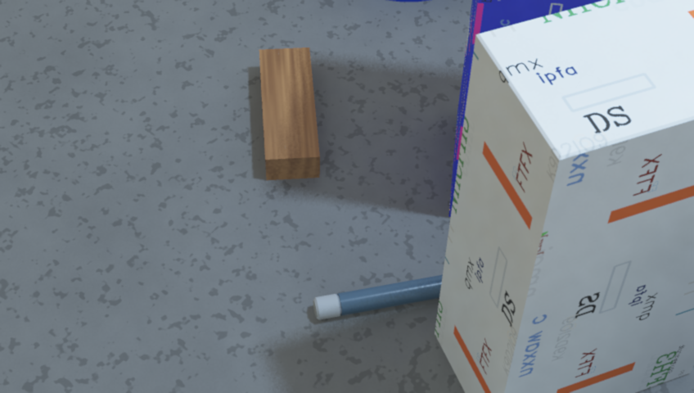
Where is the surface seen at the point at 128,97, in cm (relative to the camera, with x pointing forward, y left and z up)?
(62.9, 11.3, 5.1)

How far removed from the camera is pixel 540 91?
384 millimetres

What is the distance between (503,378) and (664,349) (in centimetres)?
7.7

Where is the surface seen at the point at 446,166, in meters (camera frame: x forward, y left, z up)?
(0.603, -0.049, 0.015)

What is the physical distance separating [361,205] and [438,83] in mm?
92

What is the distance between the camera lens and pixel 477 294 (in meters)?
0.471

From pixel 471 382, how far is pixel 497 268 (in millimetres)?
84

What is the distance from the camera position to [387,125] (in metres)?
0.620

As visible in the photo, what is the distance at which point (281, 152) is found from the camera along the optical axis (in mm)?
587

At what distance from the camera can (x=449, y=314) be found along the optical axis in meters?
0.512

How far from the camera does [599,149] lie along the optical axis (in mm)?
371

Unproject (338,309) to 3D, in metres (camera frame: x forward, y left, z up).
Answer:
(0.539, 0.004, -0.050)

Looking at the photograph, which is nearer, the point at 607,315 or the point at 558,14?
the point at 558,14

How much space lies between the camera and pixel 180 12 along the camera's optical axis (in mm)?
670

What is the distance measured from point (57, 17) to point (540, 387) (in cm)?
34.4

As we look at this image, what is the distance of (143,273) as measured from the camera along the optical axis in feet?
1.834

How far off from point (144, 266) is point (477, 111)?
0.208 meters

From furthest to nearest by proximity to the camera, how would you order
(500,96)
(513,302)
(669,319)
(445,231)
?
(445,231) > (669,319) > (513,302) > (500,96)

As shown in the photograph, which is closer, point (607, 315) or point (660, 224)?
point (660, 224)

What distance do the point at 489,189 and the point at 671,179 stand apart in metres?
0.063

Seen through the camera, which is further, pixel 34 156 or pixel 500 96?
pixel 34 156

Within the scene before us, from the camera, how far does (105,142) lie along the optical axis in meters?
0.609

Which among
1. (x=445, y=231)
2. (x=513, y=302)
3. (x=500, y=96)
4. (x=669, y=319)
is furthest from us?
(x=445, y=231)
